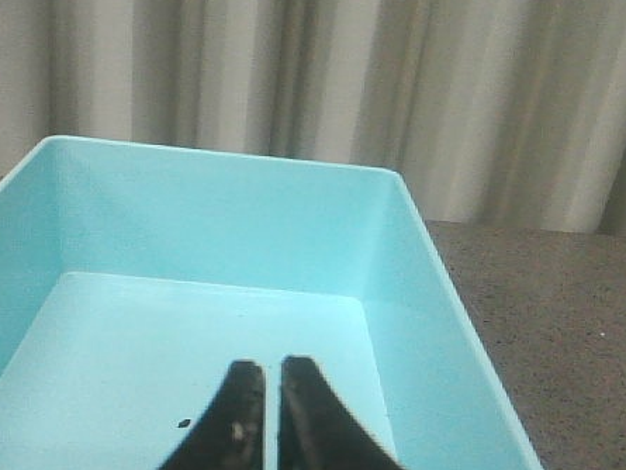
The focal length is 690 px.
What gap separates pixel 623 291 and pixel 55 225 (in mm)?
456

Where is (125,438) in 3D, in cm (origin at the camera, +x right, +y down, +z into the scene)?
(-9.5, 10.3, 34.5)

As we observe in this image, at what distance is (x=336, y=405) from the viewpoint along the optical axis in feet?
0.32

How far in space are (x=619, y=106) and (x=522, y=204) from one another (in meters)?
0.13

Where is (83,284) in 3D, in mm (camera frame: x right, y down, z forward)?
(-158, 34, 470)

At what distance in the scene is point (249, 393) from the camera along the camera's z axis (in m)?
0.10

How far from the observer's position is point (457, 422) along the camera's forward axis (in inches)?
11.14

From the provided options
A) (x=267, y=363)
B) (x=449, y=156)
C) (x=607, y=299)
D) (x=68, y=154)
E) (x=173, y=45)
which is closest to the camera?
(x=267, y=363)

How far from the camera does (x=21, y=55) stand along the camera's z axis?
59.0 cm

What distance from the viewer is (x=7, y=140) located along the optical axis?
617mm

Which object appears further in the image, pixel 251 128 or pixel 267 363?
pixel 251 128

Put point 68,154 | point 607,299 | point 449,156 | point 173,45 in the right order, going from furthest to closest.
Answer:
1. point 449,156
2. point 173,45
3. point 607,299
4. point 68,154

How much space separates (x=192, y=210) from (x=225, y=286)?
2.46 inches

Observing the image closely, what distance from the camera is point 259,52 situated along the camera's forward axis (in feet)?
2.02

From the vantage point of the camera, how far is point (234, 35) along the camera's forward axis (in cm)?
61.5

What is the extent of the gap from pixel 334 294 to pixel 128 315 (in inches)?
5.87

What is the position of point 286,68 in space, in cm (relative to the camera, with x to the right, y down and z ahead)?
(-2.5, -15.5, 64.9)

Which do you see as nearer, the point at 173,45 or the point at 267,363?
the point at 267,363

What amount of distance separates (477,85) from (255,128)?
205 millimetres

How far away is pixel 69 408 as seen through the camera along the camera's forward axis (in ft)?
1.18

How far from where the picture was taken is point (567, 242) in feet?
2.23

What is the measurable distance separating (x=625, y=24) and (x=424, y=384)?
1.476ft

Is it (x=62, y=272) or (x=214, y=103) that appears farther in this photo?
(x=214, y=103)
